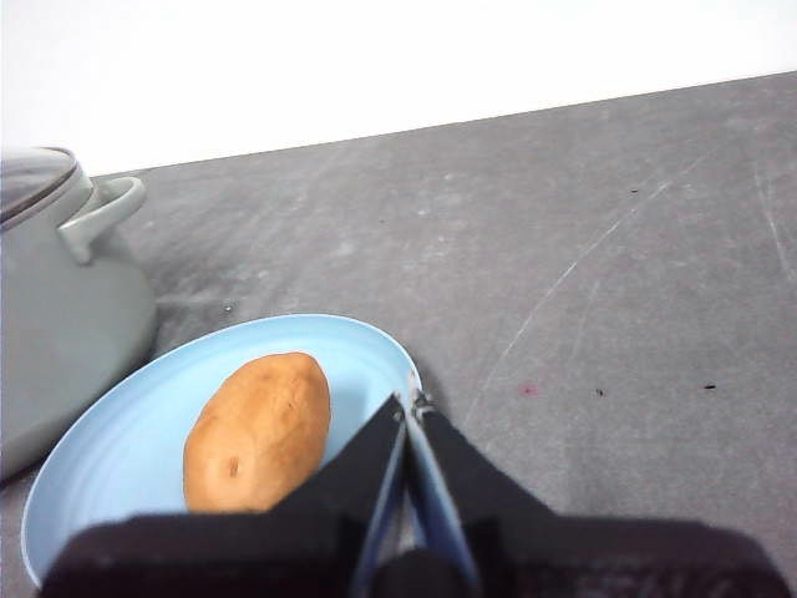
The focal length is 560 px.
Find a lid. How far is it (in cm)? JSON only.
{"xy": [51, 162], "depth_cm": 37.6}
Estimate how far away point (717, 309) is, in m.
0.331
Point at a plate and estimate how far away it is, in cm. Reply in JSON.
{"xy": [115, 467], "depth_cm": 30.9}
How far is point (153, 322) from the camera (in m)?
0.393
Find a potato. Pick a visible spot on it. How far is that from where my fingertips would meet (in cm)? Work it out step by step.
Where the fingertips would meet: pixel (407, 405), depth ≈ 13.4 cm
Potato: pixel (255, 441), depth ≈ 24.1 cm
Forward = object depth − fingertip depth = 24.1 − 13.4 = 10.7 cm
Right of the fingertips ≈ -6.5 cm
Down from the fingertips ≈ 3.6 cm
Total distance = √(forward² + right² + down²) = √(10.7² + (-6.5)² + 3.6²) = 13.0 cm
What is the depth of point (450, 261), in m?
0.443
